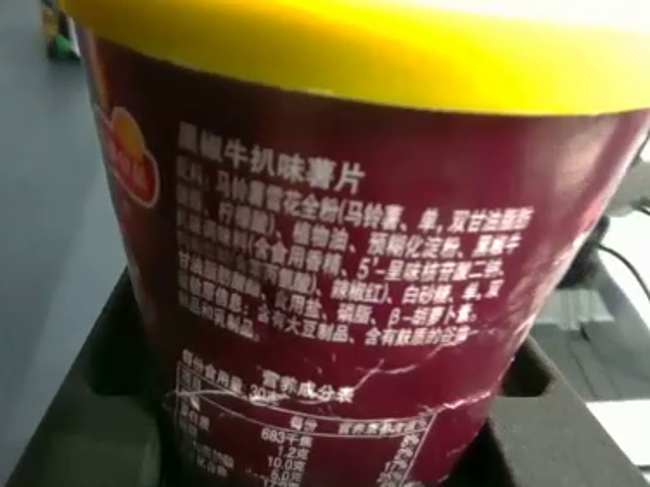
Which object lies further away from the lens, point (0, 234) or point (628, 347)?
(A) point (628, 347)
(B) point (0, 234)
(A)
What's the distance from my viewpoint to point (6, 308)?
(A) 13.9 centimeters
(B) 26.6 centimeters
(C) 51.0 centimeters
(B)
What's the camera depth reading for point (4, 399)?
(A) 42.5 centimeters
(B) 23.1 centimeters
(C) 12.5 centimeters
(B)
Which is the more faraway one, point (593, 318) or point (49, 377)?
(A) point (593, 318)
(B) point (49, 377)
(A)
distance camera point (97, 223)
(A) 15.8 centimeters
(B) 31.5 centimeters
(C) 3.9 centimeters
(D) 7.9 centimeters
(B)
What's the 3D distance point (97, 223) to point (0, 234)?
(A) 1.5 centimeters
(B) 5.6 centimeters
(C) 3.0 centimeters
(B)
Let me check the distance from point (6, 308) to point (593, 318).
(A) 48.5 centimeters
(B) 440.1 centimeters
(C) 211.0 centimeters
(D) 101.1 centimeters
(A)
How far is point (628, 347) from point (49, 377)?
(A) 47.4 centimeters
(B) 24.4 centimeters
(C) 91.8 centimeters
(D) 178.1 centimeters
(A)
